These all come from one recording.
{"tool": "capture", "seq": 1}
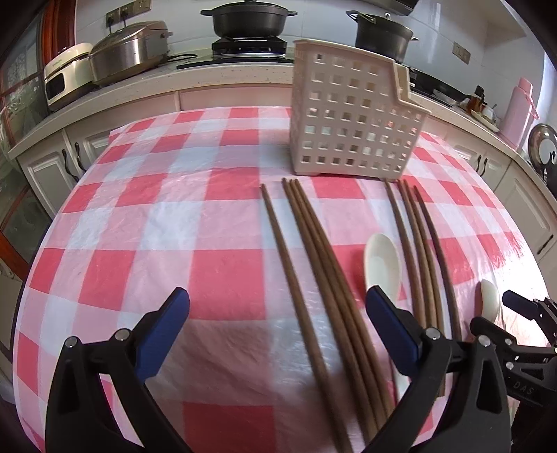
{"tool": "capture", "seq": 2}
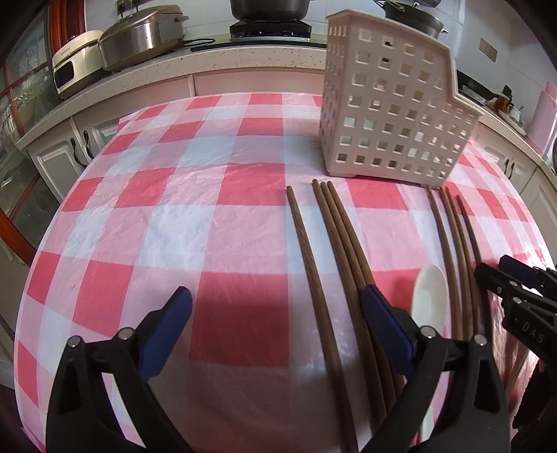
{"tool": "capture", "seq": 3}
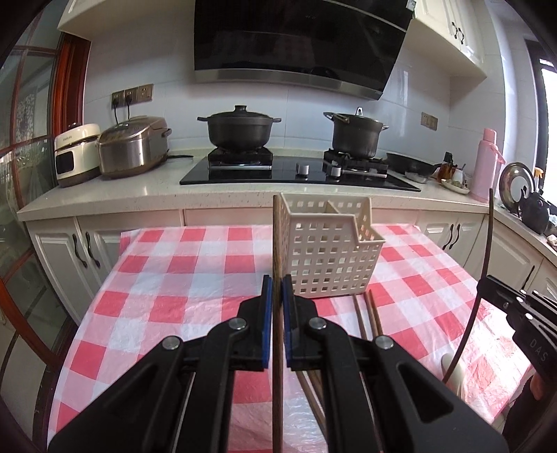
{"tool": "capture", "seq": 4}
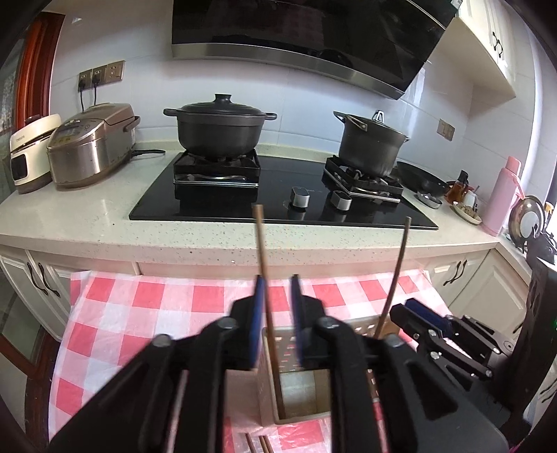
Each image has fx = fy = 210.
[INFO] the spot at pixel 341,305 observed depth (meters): 0.375
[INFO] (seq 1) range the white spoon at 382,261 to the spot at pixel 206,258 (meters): 0.133
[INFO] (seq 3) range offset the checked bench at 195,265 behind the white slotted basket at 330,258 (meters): 0.093
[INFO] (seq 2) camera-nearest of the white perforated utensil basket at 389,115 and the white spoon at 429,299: white spoon
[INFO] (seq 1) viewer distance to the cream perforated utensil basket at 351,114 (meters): 0.177
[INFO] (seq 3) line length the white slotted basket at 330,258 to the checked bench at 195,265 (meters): 0.248
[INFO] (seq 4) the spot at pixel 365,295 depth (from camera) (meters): 0.405
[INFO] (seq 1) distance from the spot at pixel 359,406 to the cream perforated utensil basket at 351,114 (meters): 0.236
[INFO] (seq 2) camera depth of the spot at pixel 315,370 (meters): 0.097
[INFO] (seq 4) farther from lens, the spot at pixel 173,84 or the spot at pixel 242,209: spot at pixel 173,84
